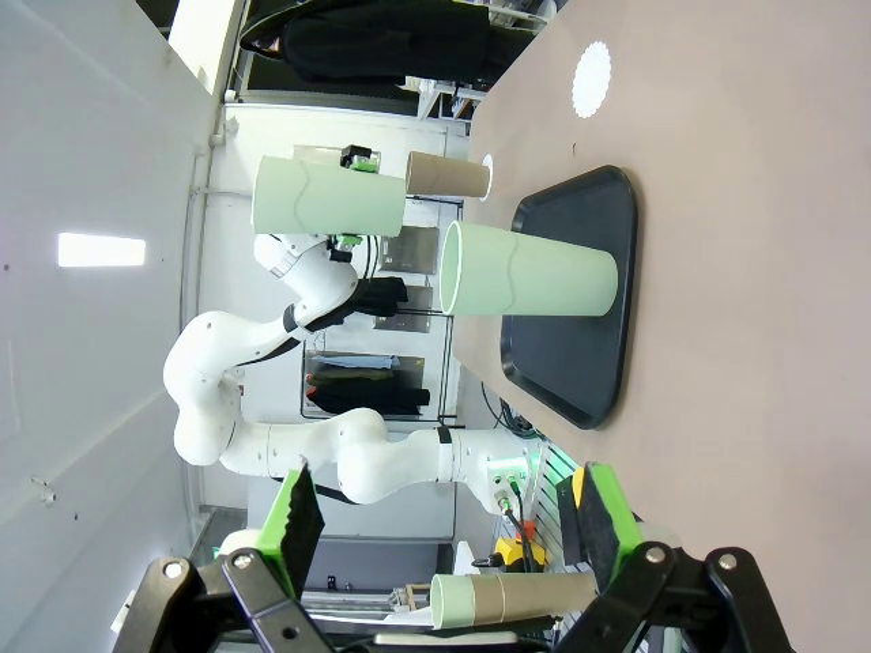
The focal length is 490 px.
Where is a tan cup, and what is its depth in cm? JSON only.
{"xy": [430, 176], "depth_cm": 90.0}
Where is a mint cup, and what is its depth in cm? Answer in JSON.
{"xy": [497, 271], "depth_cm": 41.6}
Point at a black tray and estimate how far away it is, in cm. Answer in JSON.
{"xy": [564, 359], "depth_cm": 55.9}
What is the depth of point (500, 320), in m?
0.811
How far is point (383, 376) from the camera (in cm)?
398.5
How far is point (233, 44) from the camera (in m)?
3.664
